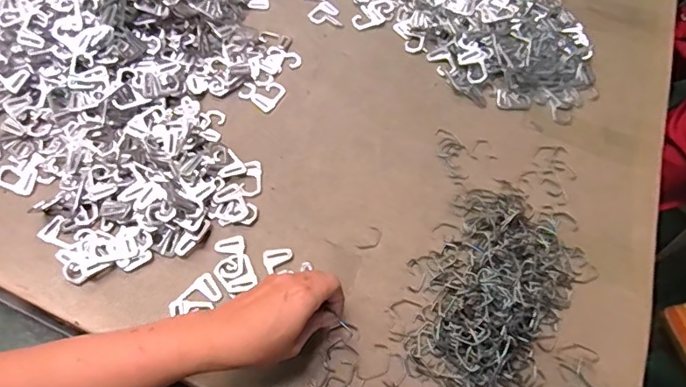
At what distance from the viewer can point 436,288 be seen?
50.2 centimetres

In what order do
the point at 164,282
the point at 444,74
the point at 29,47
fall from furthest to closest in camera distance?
the point at 444,74, the point at 29,47, the point at 164,282

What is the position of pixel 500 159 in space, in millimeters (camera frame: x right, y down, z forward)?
(181, -40, 596)

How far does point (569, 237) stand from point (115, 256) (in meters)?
0.48

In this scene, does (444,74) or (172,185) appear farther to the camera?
(444,74)

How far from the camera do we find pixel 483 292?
0.49 metres

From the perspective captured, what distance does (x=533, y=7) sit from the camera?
70.0 cm

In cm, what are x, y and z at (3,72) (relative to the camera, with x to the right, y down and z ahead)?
(-39.3, -14.1, 52.8)

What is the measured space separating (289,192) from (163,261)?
0.15m

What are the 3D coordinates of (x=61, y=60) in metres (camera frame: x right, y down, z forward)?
(-0.326, -0.154, 0.535)

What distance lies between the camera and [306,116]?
0.58 meters

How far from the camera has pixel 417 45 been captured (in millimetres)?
670

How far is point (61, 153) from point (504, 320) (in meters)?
0.49

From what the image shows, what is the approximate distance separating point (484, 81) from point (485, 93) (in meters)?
0.02

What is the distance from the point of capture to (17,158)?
50.0cm

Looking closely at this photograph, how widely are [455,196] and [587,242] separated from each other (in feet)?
0.48

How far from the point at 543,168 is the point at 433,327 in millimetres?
246

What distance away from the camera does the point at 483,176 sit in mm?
579

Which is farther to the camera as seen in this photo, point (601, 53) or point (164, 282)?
point (601, 53)

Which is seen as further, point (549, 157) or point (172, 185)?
point (549, 157)

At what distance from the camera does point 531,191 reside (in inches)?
22.83

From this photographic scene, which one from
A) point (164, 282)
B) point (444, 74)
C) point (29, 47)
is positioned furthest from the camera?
point (444, 74)

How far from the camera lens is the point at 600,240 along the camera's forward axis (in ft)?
1.83
